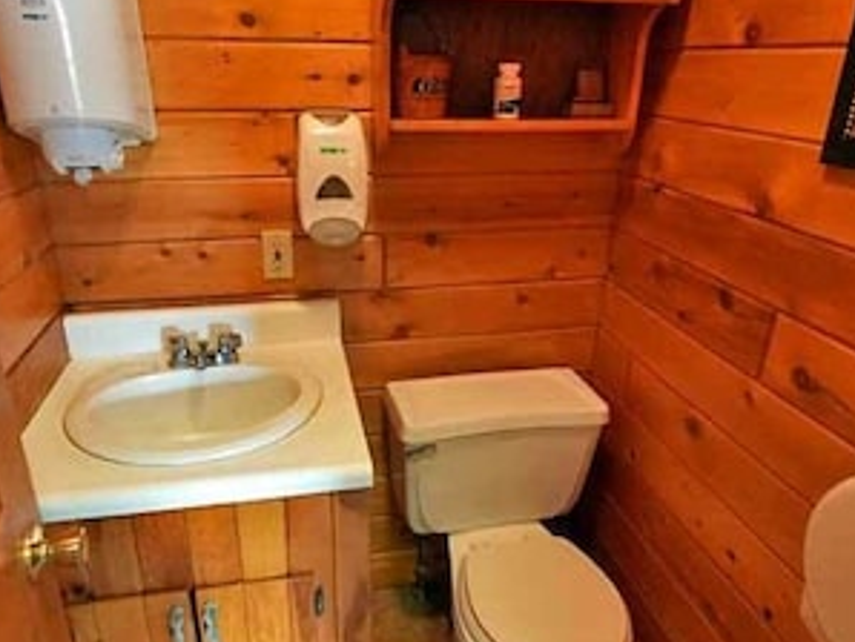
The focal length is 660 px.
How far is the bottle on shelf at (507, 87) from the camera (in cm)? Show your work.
Opposite edges: (509, 60), (506, 120)
True size ≈ 12.3 cm
Size in pixels = sqrt((509 - 506)^2 + (120 - 60)^2) = 60 px
Distance from the camera = focal length * true size / size in pixels = 660 * 12.3 / 60 = 135.3 cm
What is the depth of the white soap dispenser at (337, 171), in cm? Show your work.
Opposite edges: (332, 111), (332, 247)
True size ≈ 27.2 cm
Size in pixels = 247 - 111 = 136 px
Distance from the camera = focal length * true size / size in pixels = 660 * 27.2 / 136 = 132.0 cm
